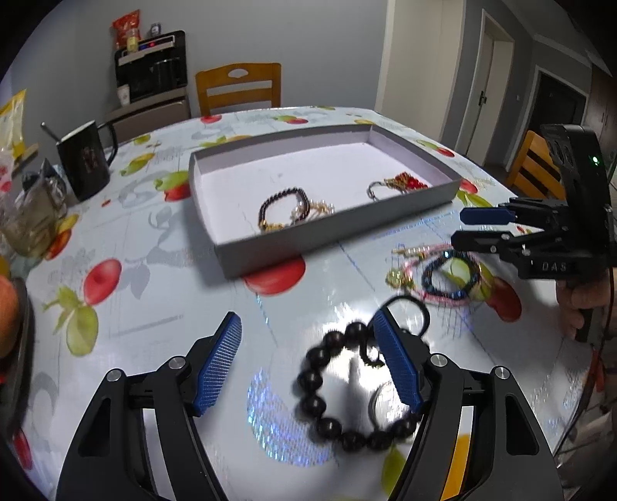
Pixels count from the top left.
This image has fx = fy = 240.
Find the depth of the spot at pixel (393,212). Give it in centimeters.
About 21 cm.
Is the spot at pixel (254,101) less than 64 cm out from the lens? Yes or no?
No.
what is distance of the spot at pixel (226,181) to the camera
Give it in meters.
About 0.27 m.
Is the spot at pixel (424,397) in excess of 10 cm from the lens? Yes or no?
No.
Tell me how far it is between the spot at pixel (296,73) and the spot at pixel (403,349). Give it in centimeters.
About 156 cm.
